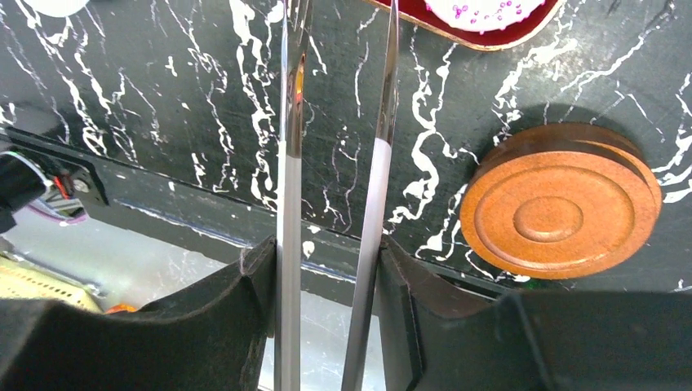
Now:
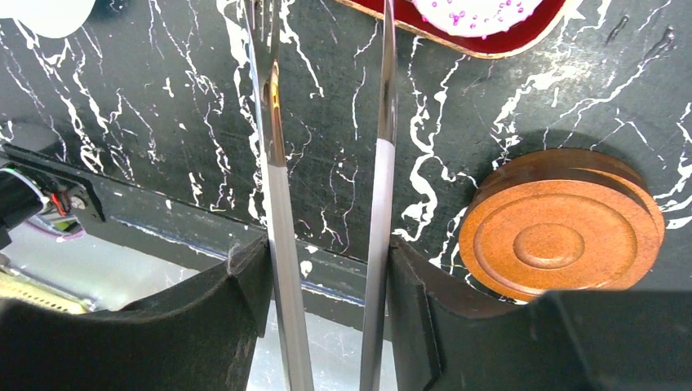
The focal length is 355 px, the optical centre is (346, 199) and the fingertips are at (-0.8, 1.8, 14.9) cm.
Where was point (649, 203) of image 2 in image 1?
[647, 174]
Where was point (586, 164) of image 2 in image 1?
[585, 137]
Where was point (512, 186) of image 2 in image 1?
[513, 159]
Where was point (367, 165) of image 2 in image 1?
[369, 142]
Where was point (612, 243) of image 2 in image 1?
[610, 215]
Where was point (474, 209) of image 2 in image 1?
[475, 183]
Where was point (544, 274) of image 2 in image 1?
[543, 247]
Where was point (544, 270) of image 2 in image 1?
[543, 244]
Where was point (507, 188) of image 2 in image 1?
[507, 161]
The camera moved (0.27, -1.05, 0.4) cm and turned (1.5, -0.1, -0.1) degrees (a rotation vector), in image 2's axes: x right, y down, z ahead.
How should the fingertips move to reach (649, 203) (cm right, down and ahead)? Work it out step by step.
In image 1: (647, 174)
Lens distortion: small
Without the rotation = (647, 174) rotated by (-1.5, 0.1, 0.1) degrees = (648, 184)
Parallax in y = 184 - 203 = -19 px
Pixels from centre = 184 - 199 = -15 px
Depth = (focal length · move down - pixels from centre · move ahead) / parallax = (355 · (-1.05) - (-15) · 0.4) / (-19) = (-372.75 - (-6)) / (-19) = -366.75 / (-19) = 19.3 cm
Right of the camera ≈ 16.7 cm
Down from the camera ≈ 0.2 cm
From the fingertips = (right, down, depth) - fingertips = (16.7, 0.2, 19.3) - (-0.8, 1.8, 14.9) = (17.5, -1.6, 4.4) cm
If I closed now, would that point be between the fingertips? no
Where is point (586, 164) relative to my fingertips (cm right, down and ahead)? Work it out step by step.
In image 1: (585, 137)
Lens distortion: small
Without the rotation = (585, 137) rotated by (-1.5, 0.1, 0.1) degrees = (585, 147)
Parallax in y = 147 - 164 = -17 px
Pixels from centre = 147 - 199 = -52 px
Depth = (focal length · move down - pixels from centre · move ahead) / parallax = (355 · (-1.05) - (-52) · 0.4) / (-17) = (-372.75 - (-20.8)) / (-17) = -351.95 / (-17) = 20.7 cm
Right of the camera = (x - centre x) · depth / focal length = (586 - 346) · 20.7 / 355 = 14.0 cm
Down from the camera = (y - centre y) · depth / focal length = (164 - 199) · 20.7 / 355 = -2.0 cm
From the fingertips = (right, down, depth) - fingertips = (14.0, -2.0, 20.7) - (-0.8, 1.8, 14.9) = (14.8, -3.8, 5.8) cm
If I closed now, would that point be between the fingertips? no
